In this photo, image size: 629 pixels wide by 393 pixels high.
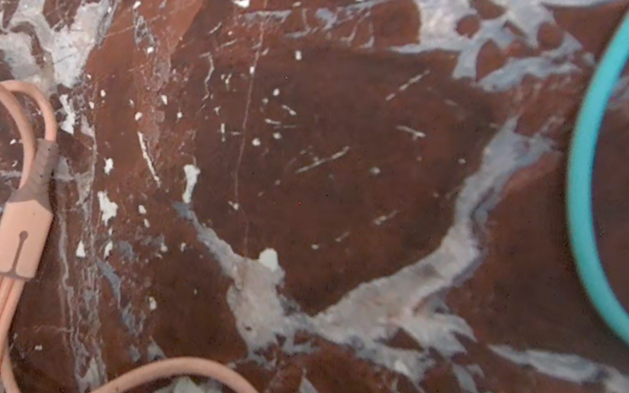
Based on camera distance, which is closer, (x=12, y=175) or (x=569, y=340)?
(x=569, y=340)

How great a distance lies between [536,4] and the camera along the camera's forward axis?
13.0 cm

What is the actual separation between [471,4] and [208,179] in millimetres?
75

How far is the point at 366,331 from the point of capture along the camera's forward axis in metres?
0.136

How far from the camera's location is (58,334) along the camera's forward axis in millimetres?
150

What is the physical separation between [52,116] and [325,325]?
0.099 m

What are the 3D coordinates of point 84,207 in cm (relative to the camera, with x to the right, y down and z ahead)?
(-7.0, 0.4, 14.9)

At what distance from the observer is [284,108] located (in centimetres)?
13.9

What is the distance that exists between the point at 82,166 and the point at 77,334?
0.156ft

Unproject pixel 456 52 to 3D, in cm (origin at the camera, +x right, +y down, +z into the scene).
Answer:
(3.1, -3.2, 13.3)

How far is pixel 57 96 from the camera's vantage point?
0.496 ft

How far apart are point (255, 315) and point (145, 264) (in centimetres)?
3.4

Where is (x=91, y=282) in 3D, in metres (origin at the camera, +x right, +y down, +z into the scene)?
(-0.066, 0.025, 0.148)

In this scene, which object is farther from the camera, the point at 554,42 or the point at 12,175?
the point at 12,175

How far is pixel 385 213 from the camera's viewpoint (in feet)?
0.443

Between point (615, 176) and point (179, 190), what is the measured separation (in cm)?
9.7

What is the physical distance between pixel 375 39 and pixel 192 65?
4.9cm

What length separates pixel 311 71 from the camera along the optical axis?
0.452 feet

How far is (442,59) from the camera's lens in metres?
0.133

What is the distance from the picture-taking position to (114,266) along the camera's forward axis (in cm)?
14.7
